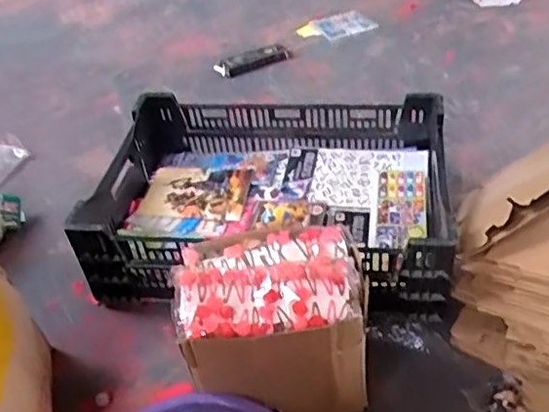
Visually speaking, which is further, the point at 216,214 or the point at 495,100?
the point at 495,100

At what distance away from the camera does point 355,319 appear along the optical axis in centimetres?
69.3

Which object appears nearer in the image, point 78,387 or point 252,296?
point 252,296

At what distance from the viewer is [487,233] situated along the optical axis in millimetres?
839

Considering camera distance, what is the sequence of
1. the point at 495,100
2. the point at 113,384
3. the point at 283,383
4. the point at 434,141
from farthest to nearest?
the point at 495,100, the point at 434,141, the point at 113,384, the point at 283,383

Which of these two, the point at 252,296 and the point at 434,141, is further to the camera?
the point at 434,141

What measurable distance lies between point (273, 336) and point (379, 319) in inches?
11.96

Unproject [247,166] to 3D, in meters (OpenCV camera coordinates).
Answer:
(-0.055, -0.079, 1.182)

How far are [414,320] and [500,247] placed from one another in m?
0.18

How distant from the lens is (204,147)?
4.096 ft

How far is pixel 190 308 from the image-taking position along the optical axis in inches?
28.03

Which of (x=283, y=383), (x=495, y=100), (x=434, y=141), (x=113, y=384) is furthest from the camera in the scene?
(x=495, y=100)

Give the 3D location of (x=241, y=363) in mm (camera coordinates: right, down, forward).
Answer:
(-42, 198, 741)

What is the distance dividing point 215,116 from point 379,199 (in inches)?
15.00

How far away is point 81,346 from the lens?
40.56 inches

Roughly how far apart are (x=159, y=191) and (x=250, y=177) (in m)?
0.18

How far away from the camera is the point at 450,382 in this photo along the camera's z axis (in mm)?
845

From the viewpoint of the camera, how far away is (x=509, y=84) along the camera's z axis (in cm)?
147.5

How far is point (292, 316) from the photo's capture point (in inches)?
27.71

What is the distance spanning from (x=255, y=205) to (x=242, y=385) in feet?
1.29

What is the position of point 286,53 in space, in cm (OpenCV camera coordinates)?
(3.3, -42.4, 163.0)

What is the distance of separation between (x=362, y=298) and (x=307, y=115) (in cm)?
50.6

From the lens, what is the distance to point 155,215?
111.5 cm
